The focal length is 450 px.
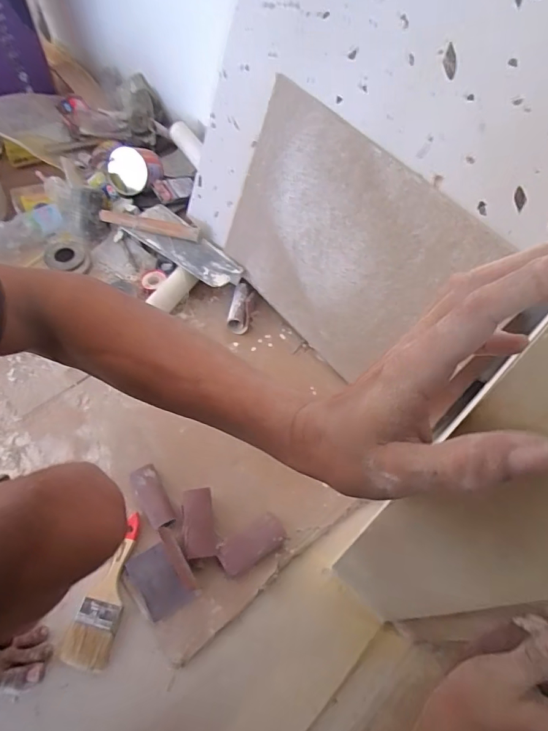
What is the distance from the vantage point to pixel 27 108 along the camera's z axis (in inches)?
42.59

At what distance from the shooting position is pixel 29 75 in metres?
1.117

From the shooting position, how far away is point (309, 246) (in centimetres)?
75.8

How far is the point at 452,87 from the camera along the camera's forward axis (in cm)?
53.9

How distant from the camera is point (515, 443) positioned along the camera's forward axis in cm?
17.9

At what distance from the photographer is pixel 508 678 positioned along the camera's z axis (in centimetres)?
29.6

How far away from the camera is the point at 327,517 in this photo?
2.322 ft

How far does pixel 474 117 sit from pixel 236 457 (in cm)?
59.5

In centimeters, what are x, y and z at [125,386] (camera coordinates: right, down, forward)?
(-10.4, 1.5, 31.6)

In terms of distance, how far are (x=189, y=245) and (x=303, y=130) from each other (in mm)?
343

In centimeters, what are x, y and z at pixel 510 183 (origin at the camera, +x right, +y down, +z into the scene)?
(28.2, -21.8, 53.7)

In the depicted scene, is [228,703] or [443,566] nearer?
[443,566]

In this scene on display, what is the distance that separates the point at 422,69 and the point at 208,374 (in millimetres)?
511

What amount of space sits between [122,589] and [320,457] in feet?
1.854

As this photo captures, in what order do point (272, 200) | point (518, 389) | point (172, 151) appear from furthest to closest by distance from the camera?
point (172, 151), point (272, 200), point (518, 389)

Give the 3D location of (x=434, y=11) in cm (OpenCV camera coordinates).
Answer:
(18.5, -40.8, 52.0)

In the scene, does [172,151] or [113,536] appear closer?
[113,536]

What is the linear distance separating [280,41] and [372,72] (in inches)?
6.69

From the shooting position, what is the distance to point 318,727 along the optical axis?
59.6 cm

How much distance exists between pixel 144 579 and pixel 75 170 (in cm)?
87.5

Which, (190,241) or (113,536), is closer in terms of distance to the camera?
(113,536)

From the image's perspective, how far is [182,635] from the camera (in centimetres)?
63.7

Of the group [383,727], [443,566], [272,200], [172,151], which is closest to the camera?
[443,566]
